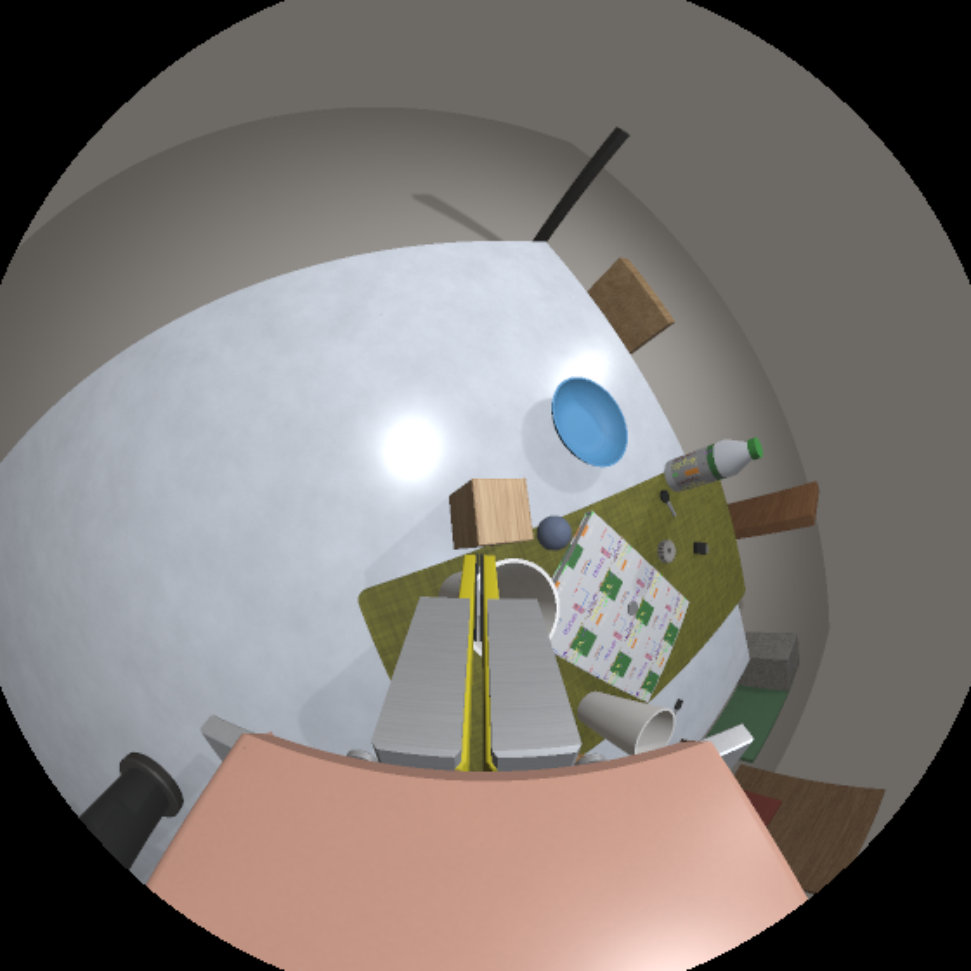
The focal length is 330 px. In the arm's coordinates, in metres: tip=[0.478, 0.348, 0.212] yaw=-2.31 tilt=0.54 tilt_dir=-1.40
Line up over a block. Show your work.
Block: pixel (489, 514)
Going straight down, the gripper lands at: (413, 568)
Gap right in the picture ≈ 0.050 m
Gap up in the picture ≈ 0.048 m
Picture right, in the arm's axes = (cos(yaw), sin(yaw)) = (cos(-2.31), sin(-2.31)) = (-0.674, -0.739)
Picture up, in the arm's axes = (-sin(yaw), cos(yaw)) = (0.739, -0.674)
Move = gap right * picture right + gap up * picture up = 0.050 * (-0.674, -0.739) + 0.048 * (0.739, -0.674) = (0.002, -0.069) m
New position = tip + move = (0.478, 0.348) + (0.002, -0.069) = (0.480, 0.279) m
Length of the move = sqrt(0.002^2 + (-0.069)^2) = 0.069 m
Lined up to begin with (within 0.02 m)? 0.069 >= 0.02, so no
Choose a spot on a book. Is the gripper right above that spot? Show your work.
Book: pixel (602, 611)
Going straight down, the gripper lands at: (413, 568)
Gap right in the picture ≈ 0.224 m
Gap up in the picture ≈ -0.053 m
Picture right, in the arm's axes = (cos(yaw), sin(yaw)) = (cos(-2.31), sin(-2.31)) = (-0.674, -0.739)
Picture up, in the arm's axes = (-sin(yaw), cos(yaw)) = (0.739, -0.674)
Move = gap right * picture right + gap up * picture up = 0.224 * (-0.674, -0.739) + (-0.053) * (0.739, -0.674) = (-0.190, -0.130) m
New position = tip + move = (0.478, 0.348) + (-0.190, -0.130) = (0.288, 0.218) m
Length of the move = sqrt((-0.190)^2 + (-0.130)^2) = 0.230 m
Lined up (within 0.02 m)? 0.230 >= 0.02, so no
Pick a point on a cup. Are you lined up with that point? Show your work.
Cup: pixel (628, 722)
Going straight down, the gripper lands at: (413, 568)
Gap right in the picture ≈ 0.203 m
Gap up in the picture ≈ -0.168 m
Picture right, in the arm's axes = (cos(yaw), sin(yaw)) = (cos(-2.31), sin(-2.31)) = (-0.674, -0.739)
Picture up, in the arm's axes = (-sin(yaw), cos(yaw)) = (0.739, -0.674)
Move = gap right * picture right + gap up * picture up = 0.203 * (-0.674, -0.739) + (-0.168) * (0.739, -0.674) = (-0.261, -0.037) m
New position = tip + move = (0.478, 0.348) + (-0.261, -0.037) = (0.217, 0.311) m
Length of the move = sqrt((-0.261)^2 + (-0.037)^2) = 0.264 m
Lined up (within 0.02 m)? 0.264 >= 0.02, so no
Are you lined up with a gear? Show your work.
Gear: pixel (666, 550)
Going straight down, the gripper lands at: (413, 568)
Gap right in the picture ≈ 0.361 m
Gap up in the picture ≈ 0.022 m
Picture right, in the arm's axes = (cos(yaw), sin(yaw)) = (cos(-2.31), sin(-2.31)) = (-0.674, -0.739)
Picture up, in the arm's axes = (-sin(yaw), cos(yaw)) = (0.739, -0.674)
Move = gap right * picture right + gap up * picture up = 0.361 * (-0.674, -0.739) + 0.022 * (0.739, -0.674) = (-0.227, -0.282) m
New position = tip + move = (0.478, 0.348) + (-0.227, -0.282) = (0.251, 0.066) m
Length of the move = sqrt((-0.227)^2 + (-0.282)^2) = 0.362 m
Lined up (within 0.02 m)? 0.362 >= 0.02, so no
